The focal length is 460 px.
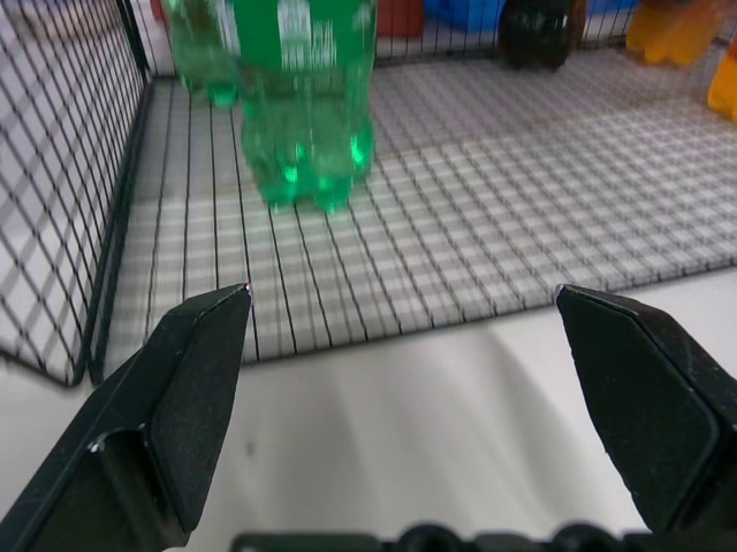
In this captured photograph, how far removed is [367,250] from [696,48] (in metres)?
0.319

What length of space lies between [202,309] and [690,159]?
11.77 inches

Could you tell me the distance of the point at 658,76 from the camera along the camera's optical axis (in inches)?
14.05

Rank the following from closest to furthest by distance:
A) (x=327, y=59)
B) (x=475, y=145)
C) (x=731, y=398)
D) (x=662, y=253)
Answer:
(x=731, y=398), (x=327, y=59), (x=662, y=253), (x=475, y=145)

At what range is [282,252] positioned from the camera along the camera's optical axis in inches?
8.24

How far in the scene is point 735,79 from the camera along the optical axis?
0.279 m

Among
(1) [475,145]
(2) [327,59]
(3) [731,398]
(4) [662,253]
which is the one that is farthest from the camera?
(1) [475,145]

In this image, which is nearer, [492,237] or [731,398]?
[731,398]

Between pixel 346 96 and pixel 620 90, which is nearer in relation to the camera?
pixel 346 96

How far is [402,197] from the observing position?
0.240 metres

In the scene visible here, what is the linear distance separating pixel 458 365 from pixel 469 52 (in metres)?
0.303

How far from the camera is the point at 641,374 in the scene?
0.242 feet

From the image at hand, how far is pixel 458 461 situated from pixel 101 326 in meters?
0.140

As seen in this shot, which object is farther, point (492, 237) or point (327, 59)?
point (492, 237)

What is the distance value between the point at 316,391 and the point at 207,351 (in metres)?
0.086

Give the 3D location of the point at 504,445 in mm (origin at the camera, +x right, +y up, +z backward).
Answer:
(44, -54, -144)

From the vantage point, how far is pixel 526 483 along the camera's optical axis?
0.135m

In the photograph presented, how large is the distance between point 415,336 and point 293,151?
0.292 ft

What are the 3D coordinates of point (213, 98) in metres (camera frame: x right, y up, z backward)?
(-0.092, 0.107, -0.268)

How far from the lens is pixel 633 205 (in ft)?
0.765

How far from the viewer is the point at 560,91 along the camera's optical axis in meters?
0.338

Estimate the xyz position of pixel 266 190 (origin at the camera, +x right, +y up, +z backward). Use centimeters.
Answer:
(-4.4, 3.8, -19.6)

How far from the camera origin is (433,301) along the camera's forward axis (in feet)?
0.614
